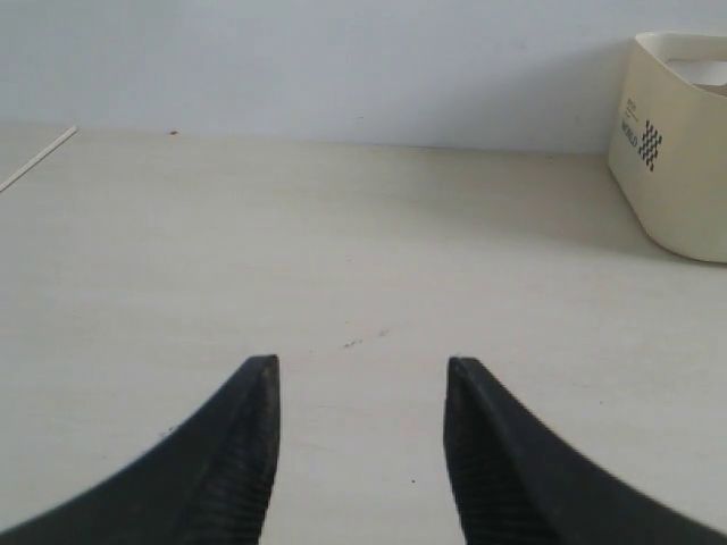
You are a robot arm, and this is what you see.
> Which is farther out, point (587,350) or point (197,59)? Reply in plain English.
point (197,59)
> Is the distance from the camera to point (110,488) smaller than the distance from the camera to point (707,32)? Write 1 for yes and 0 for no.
1
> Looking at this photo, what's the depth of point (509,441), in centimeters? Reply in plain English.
Point (509,441) sits about 8.3 centimetres away.
